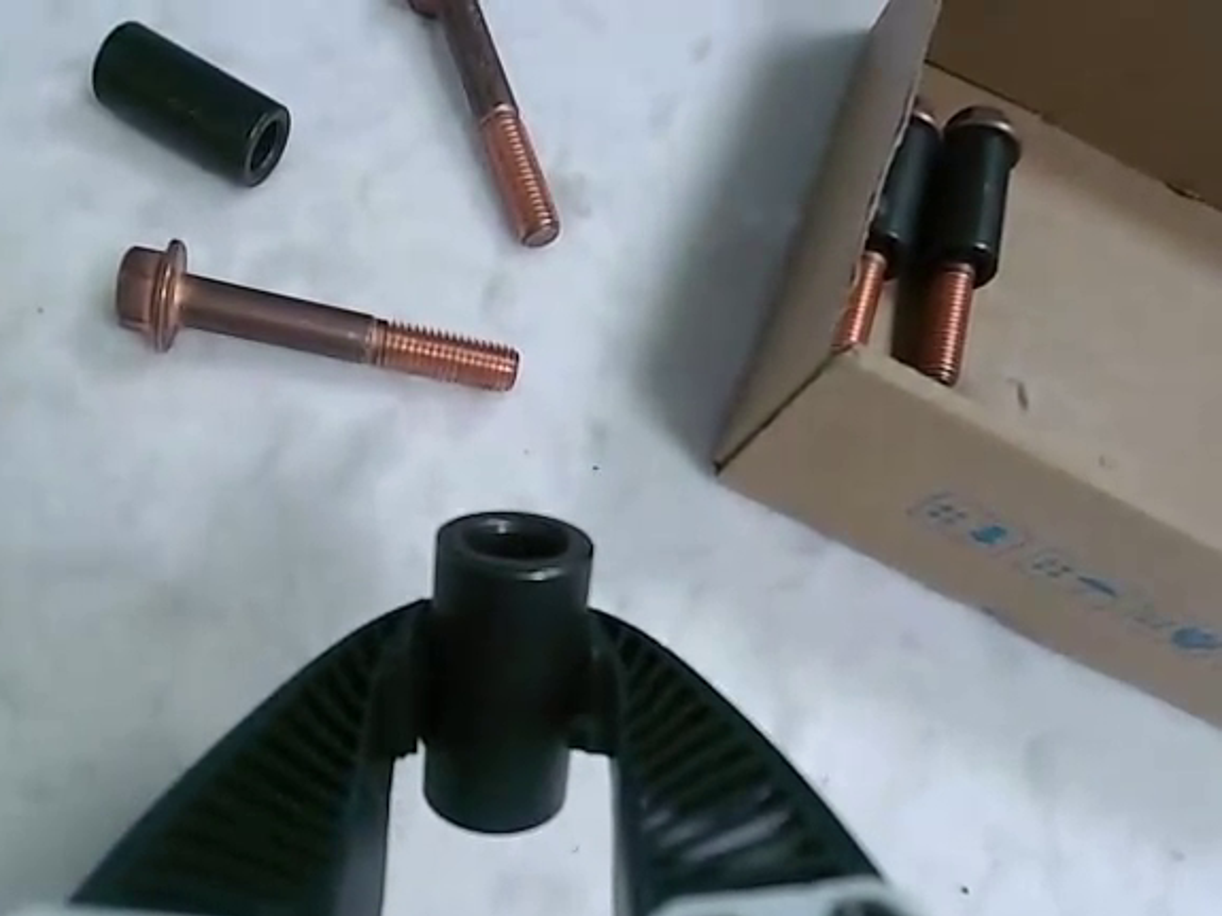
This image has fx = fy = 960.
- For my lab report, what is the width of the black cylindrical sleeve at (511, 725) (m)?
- roughly 0.019 metres
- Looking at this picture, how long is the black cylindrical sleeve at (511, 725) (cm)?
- Looks like 4.2 centimetres.
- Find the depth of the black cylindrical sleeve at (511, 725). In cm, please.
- Around 12.1 centimetres.
